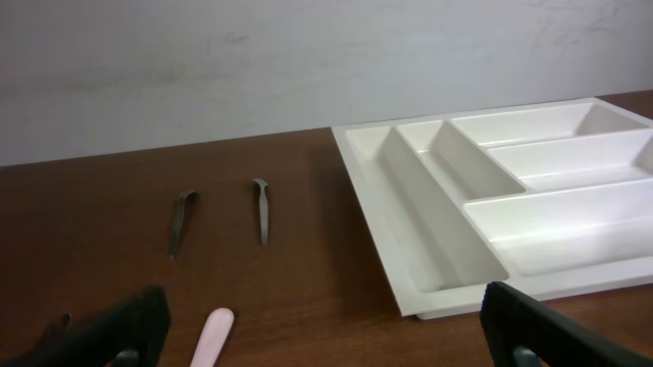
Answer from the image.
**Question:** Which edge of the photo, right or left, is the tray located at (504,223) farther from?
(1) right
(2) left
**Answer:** (2) left

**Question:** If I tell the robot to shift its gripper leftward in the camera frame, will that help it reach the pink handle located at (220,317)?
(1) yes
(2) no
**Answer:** (1) yes

